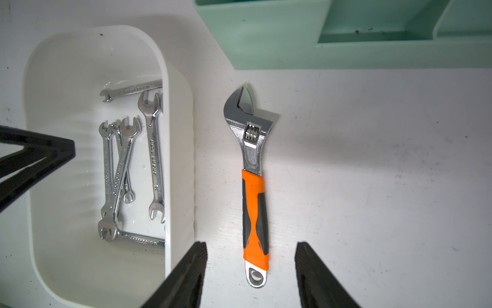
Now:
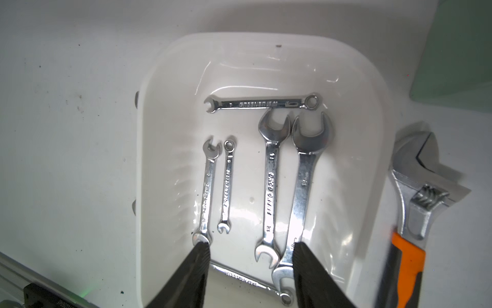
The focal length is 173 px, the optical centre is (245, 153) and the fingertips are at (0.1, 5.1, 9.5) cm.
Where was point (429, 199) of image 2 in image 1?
[253, 135]
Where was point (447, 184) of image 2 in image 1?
[258, 121]
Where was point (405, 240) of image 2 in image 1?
[246, 171]
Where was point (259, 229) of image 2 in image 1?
[152, 191]
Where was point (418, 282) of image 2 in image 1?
[261, 202]
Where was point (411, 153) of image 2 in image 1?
[233, 103]
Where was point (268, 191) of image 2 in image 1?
[152, 155]
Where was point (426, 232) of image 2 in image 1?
[257, 161]
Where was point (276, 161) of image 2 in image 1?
[153, 129]
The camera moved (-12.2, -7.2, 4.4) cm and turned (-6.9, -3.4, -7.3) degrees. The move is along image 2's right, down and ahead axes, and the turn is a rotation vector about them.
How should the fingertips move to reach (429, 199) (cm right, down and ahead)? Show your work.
In image 1: (253, 135)
Lens distortion: small
Corrected for the turn = (253, 135) rotated by (6.9, 3.4, 7.3) degrees = (267, 115)
Parallax in x = 267 − 429 = -162 px
Pixels from centre = 267 − 245 = 22 px
Depth = (focal length × move right − pixels from centre × move ahead) ÷ parallax = (173 × (-12.2) − 22 × 4.4) ÷ (-162) = (-2110.6 − 96.8) ÷ (-162) = -2207.4 ÷ (-162) = 13.6 cm
Right of the camera ≈ 14.5 cm
Down from the camera ≈ 3.4 cm
Offset = (right, down, depth) − fingertips = (14.5, 3.4, 13.6) − (0.1, 5.1, 9.5) = (14.4, -1.7, 4.1) cm
Between the fingers? no
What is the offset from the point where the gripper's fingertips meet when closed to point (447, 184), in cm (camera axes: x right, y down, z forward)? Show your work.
In image 1: (258, 121)
Lens distortion: small
Corrected for the turn = (258, 121) rotated by (6.9, 3.4, 7.3) degrees = (274, 101)
Parallax in x = 274 − 447 = -173 px
Pixels from centre = 274 − 245 = 29 px
Depth = (focal length × move right − pixels from centre × move ahead) ÷ parallax = (173 × (-12.2) − 29 × 4.4) ÷ (-173) = (-2110.6 − 127.6) ÷ (-173) = -2238.2 ÷ (-173) = 12.9 cm
Right of the camera ≈ 15.2 cm
Down from the camera ≈ 2.2 cm
Offset = (right, down, depth) − fingertips = (15.2, 2.2, 12.9) − (0.1, 5.1, 9.5) = (15.1, -2.9, 3.4) cm
Between the fingers? no
